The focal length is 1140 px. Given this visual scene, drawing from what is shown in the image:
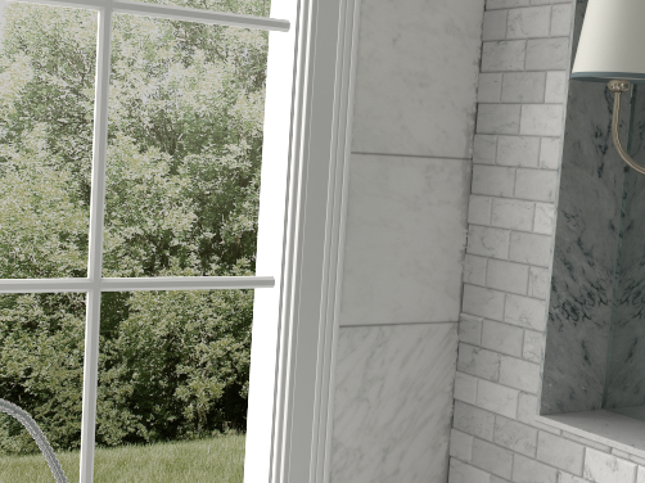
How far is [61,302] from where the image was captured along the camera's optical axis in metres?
7.41

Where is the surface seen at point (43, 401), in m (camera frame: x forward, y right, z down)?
(7.41, -1.84, 1.05)

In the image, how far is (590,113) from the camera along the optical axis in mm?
2342

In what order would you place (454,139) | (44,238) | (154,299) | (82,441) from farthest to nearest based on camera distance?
(154,299), (44,238), (454,139), (82,441)

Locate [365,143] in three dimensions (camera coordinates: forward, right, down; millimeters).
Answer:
(2392, 89, -205)

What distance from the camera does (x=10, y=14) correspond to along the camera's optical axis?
7036mm

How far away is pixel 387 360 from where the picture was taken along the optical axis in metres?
2.49

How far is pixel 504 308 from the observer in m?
2.46

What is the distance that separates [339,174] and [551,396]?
64 cm

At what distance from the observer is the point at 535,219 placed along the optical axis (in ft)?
7.81

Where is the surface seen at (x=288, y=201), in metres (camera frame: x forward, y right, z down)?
(2.31, -0.07, -0.08)

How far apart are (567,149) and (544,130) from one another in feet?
0.24

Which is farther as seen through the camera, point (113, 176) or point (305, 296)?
point (113, 176)

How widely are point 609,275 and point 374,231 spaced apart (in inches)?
19.9

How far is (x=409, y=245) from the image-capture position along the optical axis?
2483mm

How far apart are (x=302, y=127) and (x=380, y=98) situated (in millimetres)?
202

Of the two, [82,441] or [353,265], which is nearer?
[82,441]

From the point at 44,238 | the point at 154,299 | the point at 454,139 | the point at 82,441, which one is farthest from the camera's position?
the point at 154,299

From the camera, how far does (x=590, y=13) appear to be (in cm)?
211

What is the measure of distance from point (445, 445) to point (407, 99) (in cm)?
79

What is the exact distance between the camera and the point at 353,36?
234 centimetres

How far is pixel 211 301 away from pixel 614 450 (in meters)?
5.97

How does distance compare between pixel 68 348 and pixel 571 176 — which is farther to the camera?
pixel 68 348
